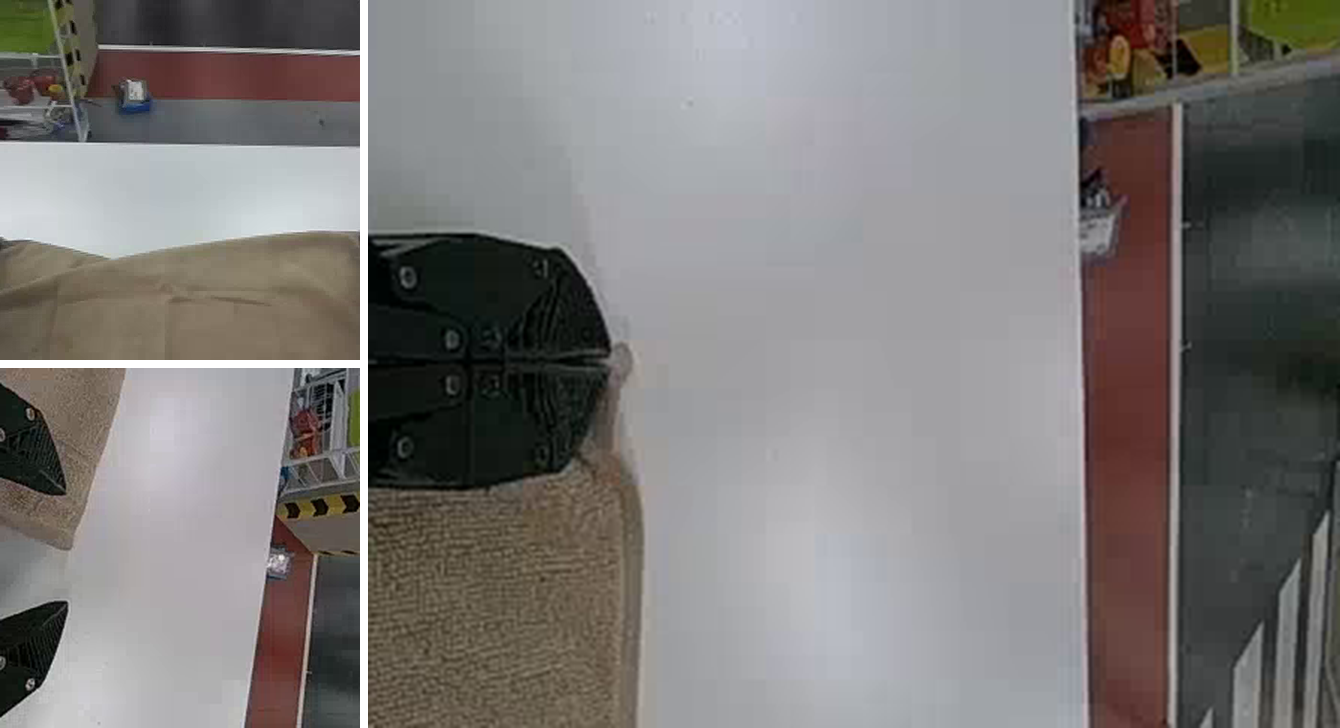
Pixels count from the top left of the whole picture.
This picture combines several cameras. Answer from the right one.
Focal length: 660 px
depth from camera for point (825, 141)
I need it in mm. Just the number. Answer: 275
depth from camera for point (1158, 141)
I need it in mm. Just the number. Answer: 2533
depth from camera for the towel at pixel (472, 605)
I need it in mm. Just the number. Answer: 192
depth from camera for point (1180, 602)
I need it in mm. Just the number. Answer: 3141
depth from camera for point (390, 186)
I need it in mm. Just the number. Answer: 173
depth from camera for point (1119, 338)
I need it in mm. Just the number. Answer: 2450
